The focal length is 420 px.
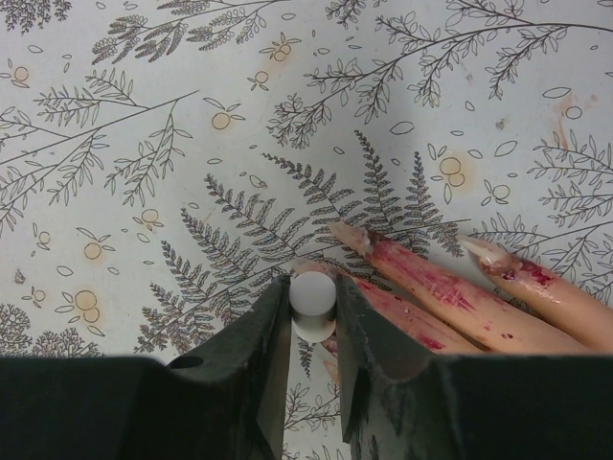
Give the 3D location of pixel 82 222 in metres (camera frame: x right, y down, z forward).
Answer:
(-0.108, -0.003, 0.202)

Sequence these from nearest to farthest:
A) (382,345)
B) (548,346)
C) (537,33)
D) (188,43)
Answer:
(382,345)
(548,346)
(537,33)
(188,43)

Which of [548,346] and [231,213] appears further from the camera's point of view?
[231,213]

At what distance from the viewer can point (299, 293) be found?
0.132m

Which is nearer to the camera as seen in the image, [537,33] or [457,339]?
[457,339]

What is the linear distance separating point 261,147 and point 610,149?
15.1 centimetres

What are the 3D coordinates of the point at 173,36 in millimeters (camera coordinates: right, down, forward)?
(-63, -92, 199)

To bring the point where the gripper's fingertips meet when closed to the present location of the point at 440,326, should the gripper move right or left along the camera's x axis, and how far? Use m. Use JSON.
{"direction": "right", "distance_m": 0.047}

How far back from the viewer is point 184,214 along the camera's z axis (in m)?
0.195

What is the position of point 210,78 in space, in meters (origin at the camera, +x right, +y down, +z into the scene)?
(-0.045, -0.071, 0.196)

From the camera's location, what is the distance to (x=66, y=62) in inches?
8.12

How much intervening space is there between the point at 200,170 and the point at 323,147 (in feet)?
0.191

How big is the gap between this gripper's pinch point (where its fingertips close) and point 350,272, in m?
0.037

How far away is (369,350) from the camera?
3.17 inches

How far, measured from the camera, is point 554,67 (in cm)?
17.5

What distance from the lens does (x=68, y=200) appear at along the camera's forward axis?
0.667 feet

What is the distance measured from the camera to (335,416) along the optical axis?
0.599 ft

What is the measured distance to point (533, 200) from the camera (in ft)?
0.573

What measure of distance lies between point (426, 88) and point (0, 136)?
0.209 meters

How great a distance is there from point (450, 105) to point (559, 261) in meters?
0.081

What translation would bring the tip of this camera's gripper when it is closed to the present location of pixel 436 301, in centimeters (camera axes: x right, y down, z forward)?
(4.6, 0.7, 0.4)

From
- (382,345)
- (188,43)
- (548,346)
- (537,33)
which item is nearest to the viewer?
(382,345)

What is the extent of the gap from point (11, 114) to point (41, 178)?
1.45 inches

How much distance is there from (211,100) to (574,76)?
16.1 centimetres

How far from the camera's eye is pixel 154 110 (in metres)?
0.199

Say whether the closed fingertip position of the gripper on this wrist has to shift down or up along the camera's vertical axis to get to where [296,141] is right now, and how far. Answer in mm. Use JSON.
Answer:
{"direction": "up", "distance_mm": 60}

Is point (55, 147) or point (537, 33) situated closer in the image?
point (537, 33)
